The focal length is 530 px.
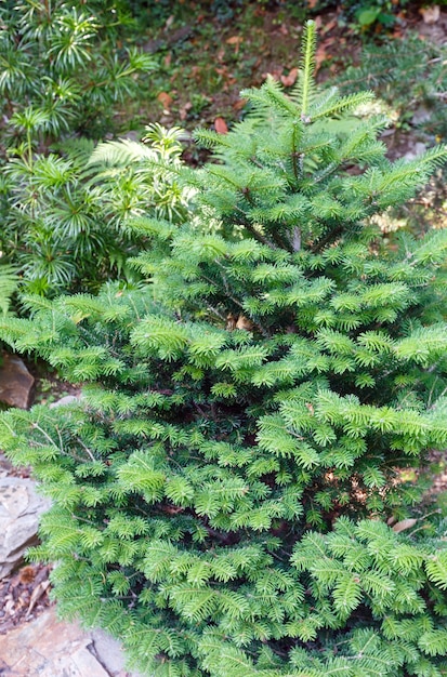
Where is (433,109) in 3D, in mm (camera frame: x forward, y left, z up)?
(3666, -1445, 1575)

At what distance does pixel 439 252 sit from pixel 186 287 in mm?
929

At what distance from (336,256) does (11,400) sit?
2.36m

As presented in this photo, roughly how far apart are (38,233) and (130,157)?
2.48 feet

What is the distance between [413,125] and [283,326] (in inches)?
127

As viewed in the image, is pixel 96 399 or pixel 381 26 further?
pixel 381 26

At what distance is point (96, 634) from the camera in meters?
2.26

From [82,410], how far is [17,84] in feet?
8.01

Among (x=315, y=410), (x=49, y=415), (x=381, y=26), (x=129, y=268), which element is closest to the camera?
(x=315, y=410)

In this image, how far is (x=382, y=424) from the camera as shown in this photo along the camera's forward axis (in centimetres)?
161

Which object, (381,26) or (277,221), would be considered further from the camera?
(381,26)

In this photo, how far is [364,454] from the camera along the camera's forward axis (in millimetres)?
1940

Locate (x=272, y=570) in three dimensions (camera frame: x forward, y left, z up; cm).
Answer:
(183, -17, -80)

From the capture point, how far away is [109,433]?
215 centimetres

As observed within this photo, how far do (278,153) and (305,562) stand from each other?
144 cm

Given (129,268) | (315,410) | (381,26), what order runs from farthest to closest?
(381,26)
(129,268)
(315,410)

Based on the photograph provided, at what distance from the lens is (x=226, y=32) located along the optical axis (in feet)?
17.7

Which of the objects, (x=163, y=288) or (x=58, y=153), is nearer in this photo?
(x=163, y=288)

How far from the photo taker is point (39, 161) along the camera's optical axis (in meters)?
3.29

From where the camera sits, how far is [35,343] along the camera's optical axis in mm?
1898

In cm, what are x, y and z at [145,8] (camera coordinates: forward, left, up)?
(567, 83, 352)

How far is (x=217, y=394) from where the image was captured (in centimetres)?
198

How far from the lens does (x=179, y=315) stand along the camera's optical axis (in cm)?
222
